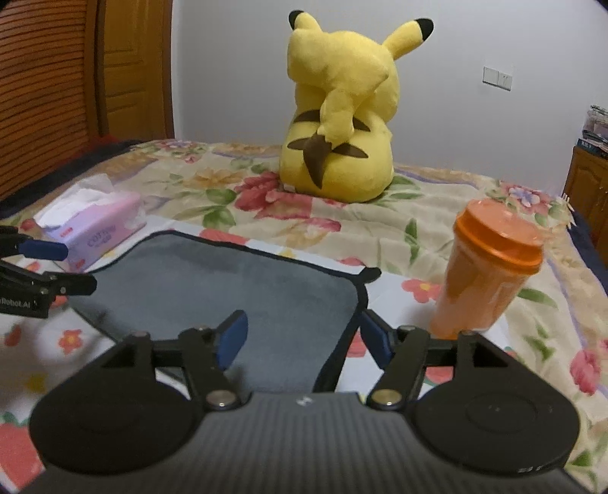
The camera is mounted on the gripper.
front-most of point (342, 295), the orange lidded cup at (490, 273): the orange lidded cup at (490, 273)
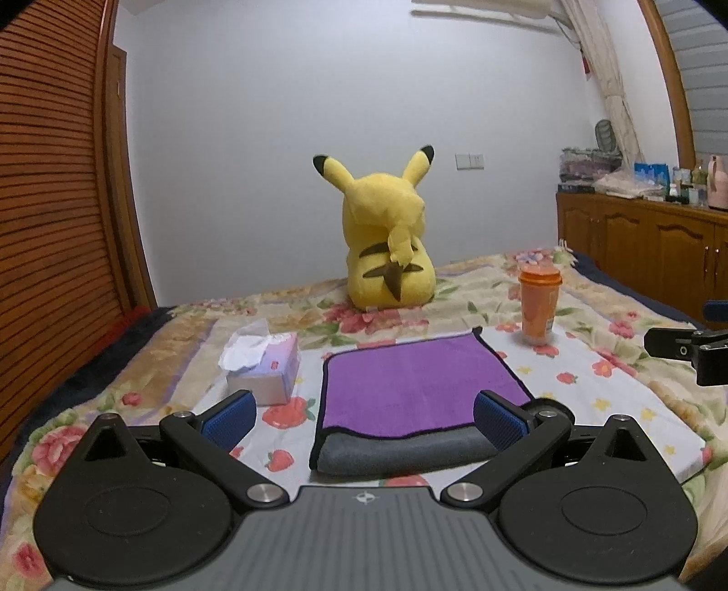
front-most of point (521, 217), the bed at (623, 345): the bed at (623, 345)
